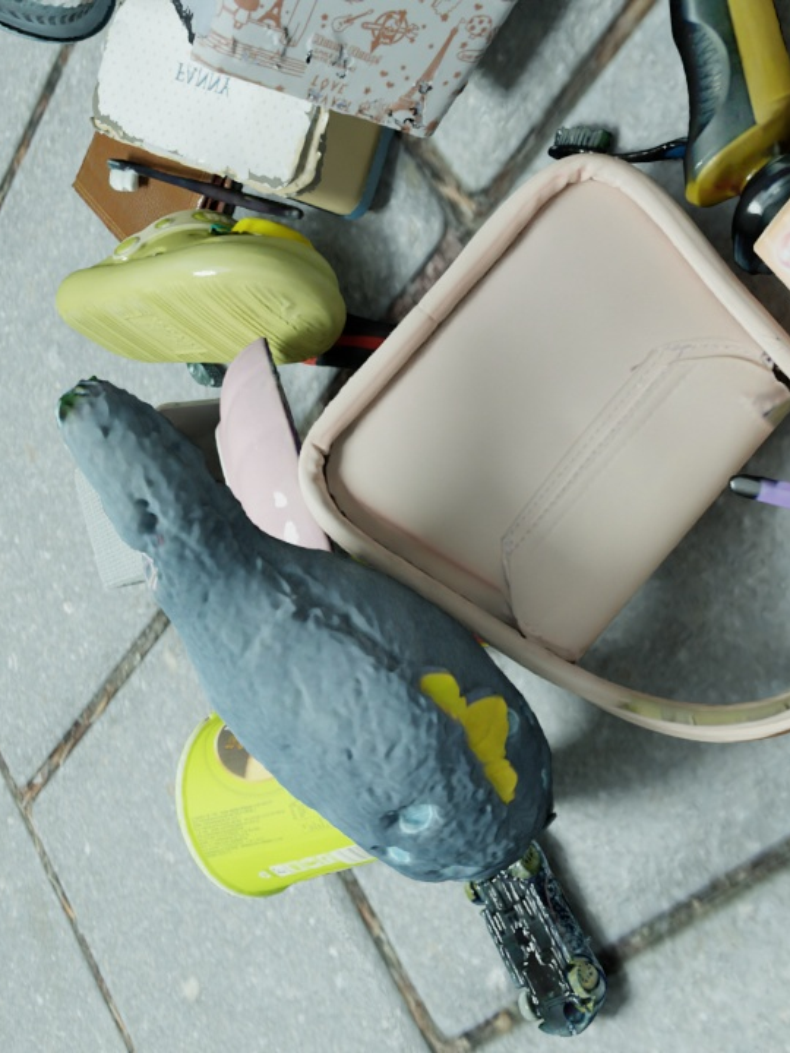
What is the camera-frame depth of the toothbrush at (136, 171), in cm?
74.6
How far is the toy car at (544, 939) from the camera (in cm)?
68.1
